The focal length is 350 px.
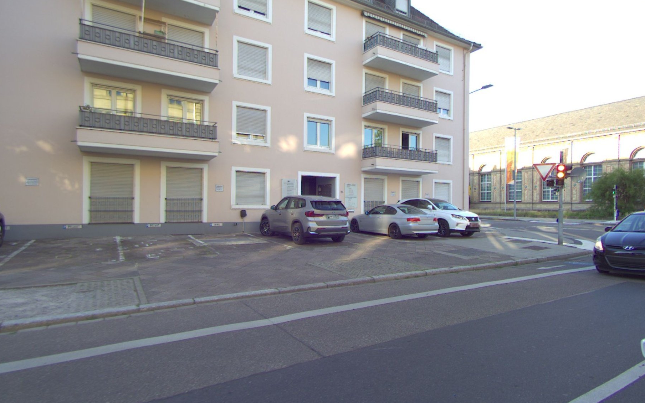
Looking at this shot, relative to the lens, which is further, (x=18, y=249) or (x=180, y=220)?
(x=180, y=220)

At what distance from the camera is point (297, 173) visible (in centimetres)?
1639

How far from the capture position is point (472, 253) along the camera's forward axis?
408 inches

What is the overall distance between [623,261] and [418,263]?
15.0 ft

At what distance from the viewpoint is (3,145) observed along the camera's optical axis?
10930 mm

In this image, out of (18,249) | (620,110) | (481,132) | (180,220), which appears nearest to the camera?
(18,249)

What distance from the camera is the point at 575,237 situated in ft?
52.2

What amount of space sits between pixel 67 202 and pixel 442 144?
19178 millimetres

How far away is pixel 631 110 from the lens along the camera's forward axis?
4239 cm

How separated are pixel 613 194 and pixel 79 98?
4811 centimetres

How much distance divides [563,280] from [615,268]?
260cm

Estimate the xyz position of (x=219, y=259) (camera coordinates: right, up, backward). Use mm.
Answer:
(-2512, -1356, -8523)

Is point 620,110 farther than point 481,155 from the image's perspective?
No

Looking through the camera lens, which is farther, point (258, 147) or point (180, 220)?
point (258, 147)

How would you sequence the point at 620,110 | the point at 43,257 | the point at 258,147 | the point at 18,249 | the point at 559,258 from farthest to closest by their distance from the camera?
the point at 620,110, the point at 258,147, the point at 559,258, the point at 18,249, the point at 43,257

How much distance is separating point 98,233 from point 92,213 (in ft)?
2.37

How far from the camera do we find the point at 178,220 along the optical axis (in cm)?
1367

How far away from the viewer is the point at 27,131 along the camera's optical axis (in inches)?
442

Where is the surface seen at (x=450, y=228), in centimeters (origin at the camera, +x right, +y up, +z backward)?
(552, -113, -1519)

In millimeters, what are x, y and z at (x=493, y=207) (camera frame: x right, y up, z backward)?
(23933, -808, -49458)

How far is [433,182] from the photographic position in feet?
70.2

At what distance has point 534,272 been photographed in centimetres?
819

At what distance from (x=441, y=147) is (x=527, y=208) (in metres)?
30.4
